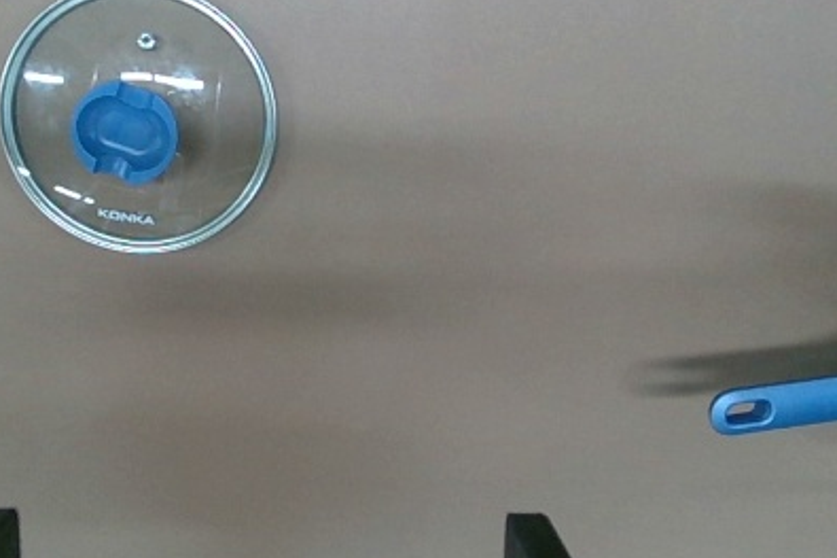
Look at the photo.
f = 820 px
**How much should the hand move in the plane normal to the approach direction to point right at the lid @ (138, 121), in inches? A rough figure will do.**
4 in left; 4 in up

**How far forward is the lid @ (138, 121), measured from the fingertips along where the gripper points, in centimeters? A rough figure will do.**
31 cm

